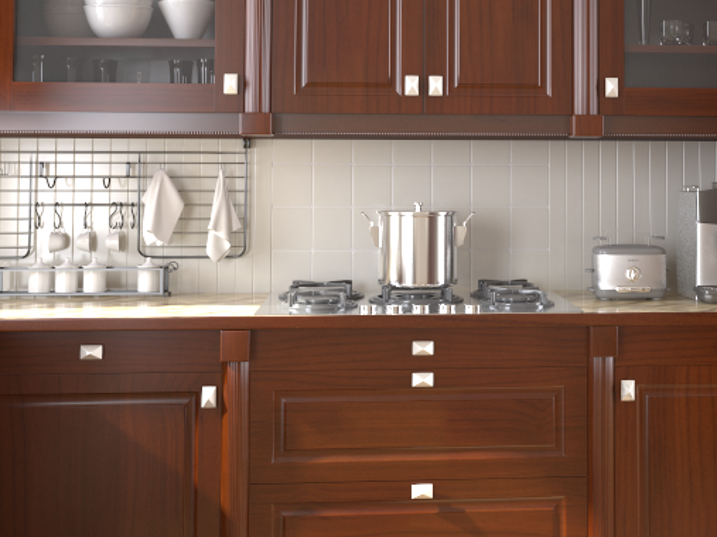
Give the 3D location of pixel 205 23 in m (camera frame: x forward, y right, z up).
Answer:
(3.20, -0.39, 0.63)

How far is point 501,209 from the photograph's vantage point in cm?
369

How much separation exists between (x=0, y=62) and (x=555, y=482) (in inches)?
68.3

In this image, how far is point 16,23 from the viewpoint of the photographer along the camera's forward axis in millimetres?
3201

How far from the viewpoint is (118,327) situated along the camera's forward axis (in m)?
3.09

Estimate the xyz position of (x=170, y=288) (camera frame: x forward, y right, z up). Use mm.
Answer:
(3707, -535, -53)

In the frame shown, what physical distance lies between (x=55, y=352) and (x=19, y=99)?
0.64 meters

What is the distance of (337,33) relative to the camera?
319 cm

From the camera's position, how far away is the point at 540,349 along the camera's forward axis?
3131mm

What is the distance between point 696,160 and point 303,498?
1523mm

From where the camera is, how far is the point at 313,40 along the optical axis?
3195mm

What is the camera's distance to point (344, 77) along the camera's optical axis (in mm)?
3200

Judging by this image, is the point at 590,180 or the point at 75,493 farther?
the point at 590,180

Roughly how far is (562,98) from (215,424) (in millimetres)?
1190

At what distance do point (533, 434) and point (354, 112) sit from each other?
3.05 feet

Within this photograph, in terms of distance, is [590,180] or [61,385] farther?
[590,180]

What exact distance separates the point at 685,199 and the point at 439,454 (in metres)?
1.00

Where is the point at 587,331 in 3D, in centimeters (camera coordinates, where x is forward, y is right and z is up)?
(313, 57, -16)

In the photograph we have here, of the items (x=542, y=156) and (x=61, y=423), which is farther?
(x=542, y=156)

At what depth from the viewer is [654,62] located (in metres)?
3.20

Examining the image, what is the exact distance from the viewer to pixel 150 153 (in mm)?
3648
